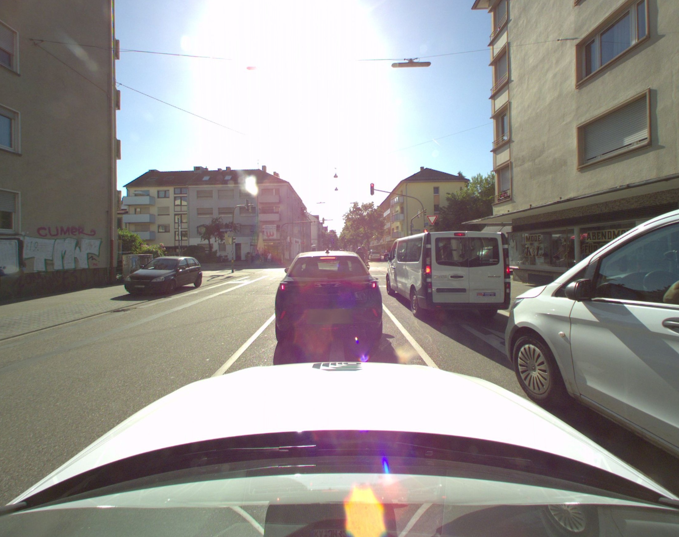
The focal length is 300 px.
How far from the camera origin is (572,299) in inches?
101

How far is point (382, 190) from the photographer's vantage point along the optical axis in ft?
73.6

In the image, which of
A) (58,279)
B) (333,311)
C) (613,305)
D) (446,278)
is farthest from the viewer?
(58,279)

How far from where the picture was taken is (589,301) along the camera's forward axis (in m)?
2.52

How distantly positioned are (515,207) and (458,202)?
27382 millimetres

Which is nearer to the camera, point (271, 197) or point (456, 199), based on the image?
point (456, 199)

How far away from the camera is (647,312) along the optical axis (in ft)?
6.69

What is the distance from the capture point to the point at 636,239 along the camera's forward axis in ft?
7.43

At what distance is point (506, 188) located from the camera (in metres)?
14.8

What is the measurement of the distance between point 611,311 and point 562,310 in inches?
18.9

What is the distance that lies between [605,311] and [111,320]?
904 centimetres

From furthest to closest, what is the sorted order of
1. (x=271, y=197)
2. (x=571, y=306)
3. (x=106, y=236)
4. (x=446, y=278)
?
(x=271, y=197) > (x=106, y=236) > (x=446, y=278) > (x=571, y=306)

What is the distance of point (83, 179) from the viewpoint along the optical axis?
40.9ft

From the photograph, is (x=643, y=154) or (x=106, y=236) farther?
(x=106, y=236)

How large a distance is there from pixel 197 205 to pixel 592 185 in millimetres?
48537

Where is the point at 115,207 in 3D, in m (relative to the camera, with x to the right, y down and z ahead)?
(-11.13, -2.99, 14.40)

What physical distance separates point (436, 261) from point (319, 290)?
10.1 ft

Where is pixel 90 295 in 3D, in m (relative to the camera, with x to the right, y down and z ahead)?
(-9.28, 0.97, 11.00)

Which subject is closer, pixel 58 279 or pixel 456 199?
pixel 58 279

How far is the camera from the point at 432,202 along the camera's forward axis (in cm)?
4658

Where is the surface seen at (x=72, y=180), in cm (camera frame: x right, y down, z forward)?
(-1113, -362, 1195)

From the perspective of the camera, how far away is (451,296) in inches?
248

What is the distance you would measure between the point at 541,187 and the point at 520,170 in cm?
169
